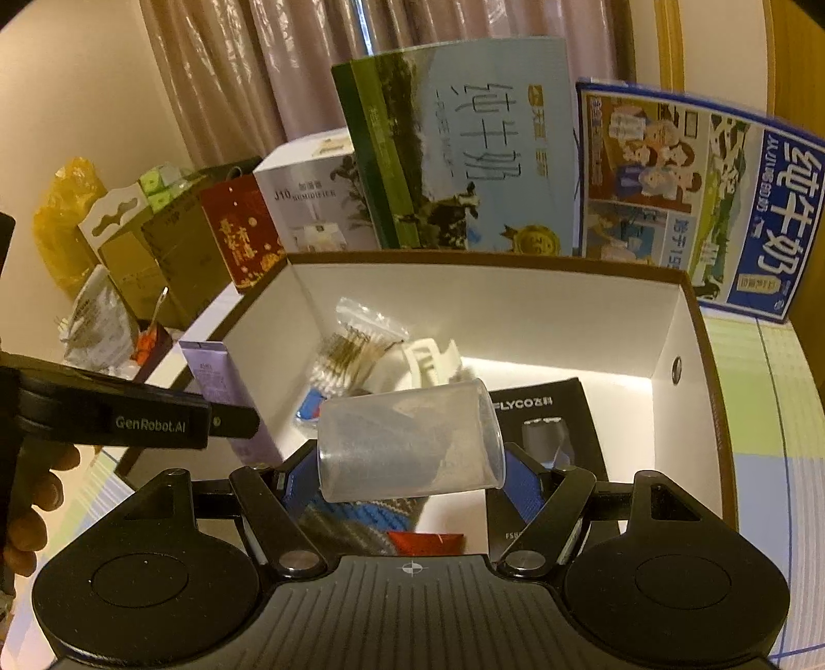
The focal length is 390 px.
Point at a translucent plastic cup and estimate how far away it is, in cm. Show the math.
Position in the image: (433, 440)
Opposite edges: (318, 452), (500, 432)
Size in pixels = sqrt((500 - 318)^2 + (452 - 432)^2) = 183 px
Actual size: about 6.4 cm
Depth = focal length * actual size / size in pixels = 390 * 6.4 / 183 = 13.6 cm
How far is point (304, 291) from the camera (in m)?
0.36
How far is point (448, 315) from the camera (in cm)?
32.4
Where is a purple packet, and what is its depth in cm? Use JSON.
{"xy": [213, 368], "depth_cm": 20.0}
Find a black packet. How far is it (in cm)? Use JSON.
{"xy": [548, 419], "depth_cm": 24.5}
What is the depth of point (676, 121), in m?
0.23
